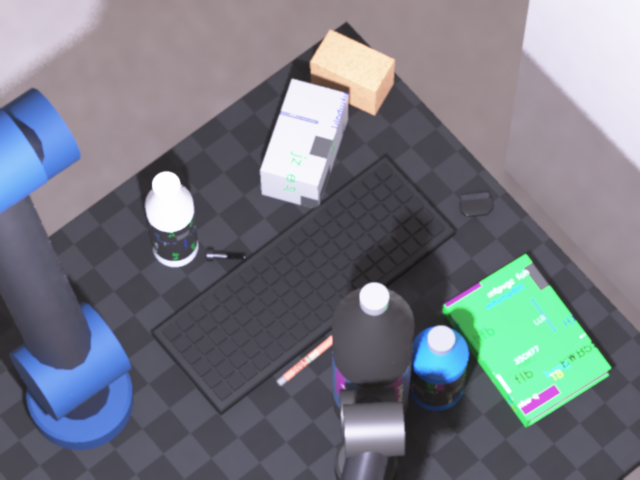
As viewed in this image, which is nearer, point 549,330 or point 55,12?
point 549,330

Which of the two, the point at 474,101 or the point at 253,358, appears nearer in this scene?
the point at 253,358

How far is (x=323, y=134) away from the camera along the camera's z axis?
110.29 inches

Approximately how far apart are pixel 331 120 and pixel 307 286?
20.1 centimetres

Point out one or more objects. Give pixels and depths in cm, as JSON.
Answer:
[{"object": "box", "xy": [353, 71], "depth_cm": 284.0}]

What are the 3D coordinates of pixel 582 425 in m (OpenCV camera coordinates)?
(0.302, 0.214, 2.725)

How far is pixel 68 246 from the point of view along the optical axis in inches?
111.00

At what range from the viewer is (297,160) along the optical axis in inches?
109.75

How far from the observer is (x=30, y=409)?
2.702 m

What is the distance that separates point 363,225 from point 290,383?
0.697ft

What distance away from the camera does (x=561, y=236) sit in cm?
380.7

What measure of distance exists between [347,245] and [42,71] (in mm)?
1270

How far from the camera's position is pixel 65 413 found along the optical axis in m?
2.600

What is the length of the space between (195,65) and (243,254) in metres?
1.181

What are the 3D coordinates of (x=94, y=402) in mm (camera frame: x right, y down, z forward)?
(-254, 183, 2662)

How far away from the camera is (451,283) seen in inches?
110.14

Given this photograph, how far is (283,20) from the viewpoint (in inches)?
156.30

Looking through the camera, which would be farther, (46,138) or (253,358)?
(253,358)
